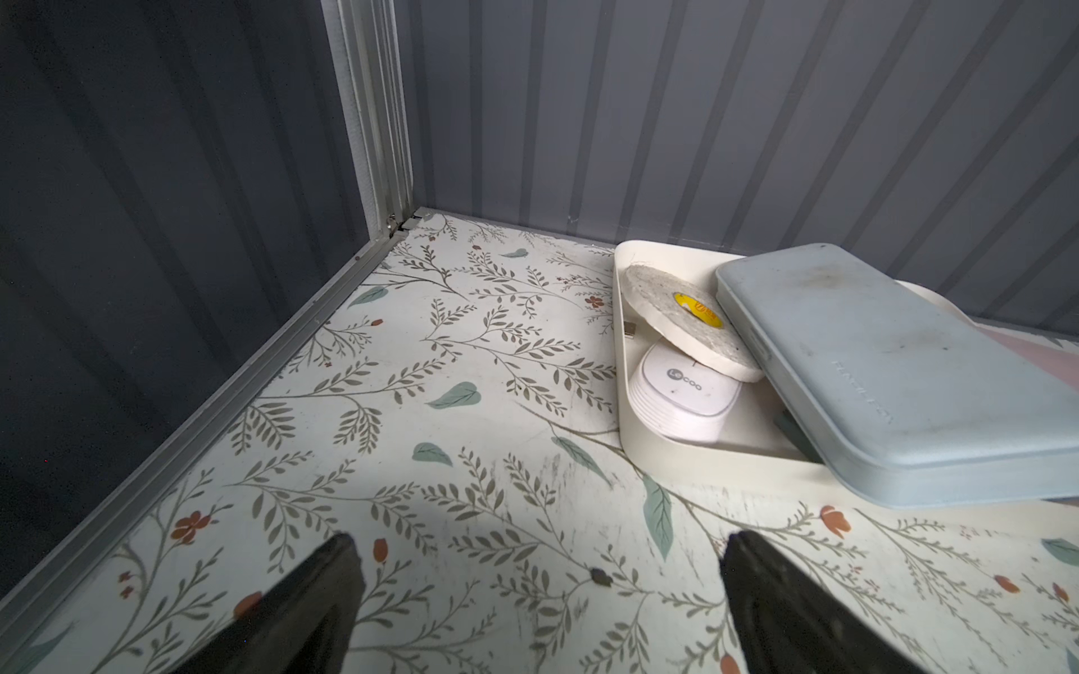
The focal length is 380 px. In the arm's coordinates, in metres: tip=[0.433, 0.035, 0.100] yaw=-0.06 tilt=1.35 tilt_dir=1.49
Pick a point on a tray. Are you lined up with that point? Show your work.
Tray: at (624, 420)
Where the gripper would land if lowered vertically: (521, 647)
Error right in the picture: about 0.051 m
Error up in the picture: about 0.089 m
Picture right, in the arm's axes = (cos(yaw), sin(yaw)) = (cos(-0.06), sin(-0.06)) = (0.998, -0.060)
Picture up, in the arm's axes = (-sin(yaw), cos(yaw)) = (0.060, 0.998)
Move = error right * picture right + error up * picture up = 0.051 * (0.998, -0.060) + 0.089 * (0.060, 0.998) = (0.056, 0.086) m
New position = tip + move = (0.433, 0.035) + (0.056, 0.086) = (0.489, 0.121) m
Length of the move = sqrt(0.056^2 + 0.086^2) = 0.103 m
Lined up (within 0.02 m)? 0.103 >= 0.02, so no
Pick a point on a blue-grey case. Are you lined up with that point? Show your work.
Blue-grey case: at (876, 373)
Where the gripper would land if lowered vertically: (521, 647)
Error right in the picture: about 0.157 m
Error up in the picture: about 0.083 m
Picture right, in the arm's axes = (cos(yaw), sin(yaw)) = (cos(-0.06), sin(-0.06)) = (0.998, -0.060)
Picture up, in the arm's axes = (-sin(yaw), cos(yaw)) = (0.060, 0.998)
Move = error right * picture right + error up * picture up = 0.157 * (0.998, -0.060) + 0.083 * (0.060, 0.998) = (0.162, 0.073) m
New position = tip + move = (0.433, 0.035) + (0.162, 0.073) = (0.595, 0.108) m
Length of the move = sqrt(0.162^2 + 0.073^2) = 0.178 m
Lined up (within 0.02 m)? 0.178 >= 0.02, so no
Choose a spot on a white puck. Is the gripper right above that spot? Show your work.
White puck: at (683, 402)
Where the gripper would land if lowered vertically: (521, 647)
Error right in the picture: about 0.083 m
Error up in the picture: about 0.096 m
Picture right, in the arm's axes = (cos(yaw), sin(yaw)) = (cos(-0.06), sin(-0.06)) = (0.998, -0.060)
Picture up, in the arm's axes = (-sin(yaw), cos(yaw)) = (0.060, 0.998)
Move = error right * picture right + error up * picture up = 0.083 * (0.998, -0.060) + 0.096 * (0.060, 0.998) = (0.089, 0.091) m
New position = tip + move = (0.433, 0.035) + (0.089, 0.091) = (0.522, 0.126) m
Length of the move = sqrt(0.089^2 + 0.091^2) = 0.127 m
Lined up (within 0.02 m)? 0.127 >= 0.02, so no
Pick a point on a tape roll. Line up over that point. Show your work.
Tape roll: at (683, 314)
Where the gripper would land if lowered vertically: (521, 647)
Error right in the picture: about 0.098 m
Error up in the picture: about 0.156 m
Picture right, in the arm's axes = (cos(yaw), sin(yaw)) = (cos(-0.06), sin(-0.06)) = (0.998, -0.060)
Picture up, in the arm's axes = (-sin(yaw), cos(yaw)) = (0.060, 0.998)
Move = error right * picture right + error up * picture up = 0.098 * (0.998, -0.060) + 0.156 * (0.060, 0.998) = (0.107, 0.150) m
New position = tip + move = (0.433, 0.035) + (0.107, 0.150) = (0.540, 0.185) m
Length of the move = sqrt(0.107^2 + 0.150^2) = 0.184 m
Lined up before the move (within 0.02 m)? 0.184 >= 0.02, so no
